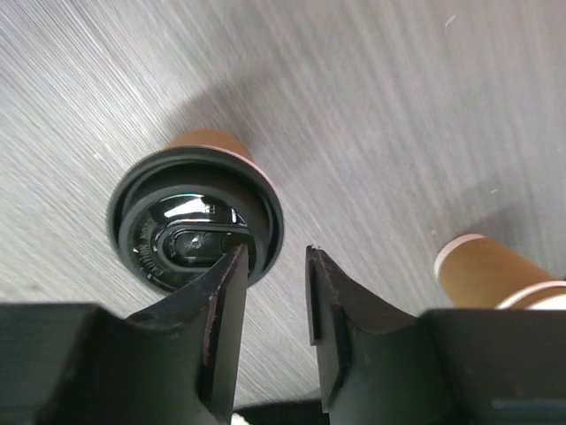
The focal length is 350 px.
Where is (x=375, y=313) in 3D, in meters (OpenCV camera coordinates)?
(0.020, 0.022, 0.076)

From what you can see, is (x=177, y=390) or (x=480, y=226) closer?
(x=177, y=390)

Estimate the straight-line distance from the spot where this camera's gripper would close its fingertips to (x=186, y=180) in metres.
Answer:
0.052

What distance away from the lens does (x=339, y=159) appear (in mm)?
276

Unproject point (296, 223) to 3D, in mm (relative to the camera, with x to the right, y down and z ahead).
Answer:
(11, 10, 297)

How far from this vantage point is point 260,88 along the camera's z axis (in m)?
0.242

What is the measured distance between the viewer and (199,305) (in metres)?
0.081

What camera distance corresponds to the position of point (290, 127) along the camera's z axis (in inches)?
10.18

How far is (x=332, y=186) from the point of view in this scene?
286 mm

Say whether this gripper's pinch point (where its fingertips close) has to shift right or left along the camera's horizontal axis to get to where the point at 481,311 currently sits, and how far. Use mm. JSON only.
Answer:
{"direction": "right", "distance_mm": 22}

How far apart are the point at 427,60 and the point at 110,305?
0.328 meters

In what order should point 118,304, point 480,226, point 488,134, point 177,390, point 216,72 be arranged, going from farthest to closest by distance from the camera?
point 480,226
point 118,304
point 488,134
point 216,72
point 177,390

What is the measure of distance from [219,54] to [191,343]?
0.687ft

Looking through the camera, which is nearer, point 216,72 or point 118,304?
point 216,72

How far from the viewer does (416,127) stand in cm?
27.3

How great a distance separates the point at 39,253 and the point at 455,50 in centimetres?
35.4

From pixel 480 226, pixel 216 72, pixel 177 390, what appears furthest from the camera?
pixel 480 226

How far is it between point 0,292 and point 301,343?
27.5cm

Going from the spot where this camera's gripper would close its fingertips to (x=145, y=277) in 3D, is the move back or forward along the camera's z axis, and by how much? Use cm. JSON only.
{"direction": "forward", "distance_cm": 2.3}

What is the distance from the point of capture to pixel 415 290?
354 mm

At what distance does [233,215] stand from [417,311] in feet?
0.929

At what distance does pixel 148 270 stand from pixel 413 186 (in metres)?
0.224

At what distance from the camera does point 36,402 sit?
3.1 cm

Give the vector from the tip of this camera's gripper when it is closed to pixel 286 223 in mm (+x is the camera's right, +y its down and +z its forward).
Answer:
(4, -8, 146)

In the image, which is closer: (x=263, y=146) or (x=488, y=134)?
(x=263, y=146)

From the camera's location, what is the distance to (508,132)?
0.287 m

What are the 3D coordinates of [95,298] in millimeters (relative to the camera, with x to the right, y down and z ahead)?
(-165, 76, 300)
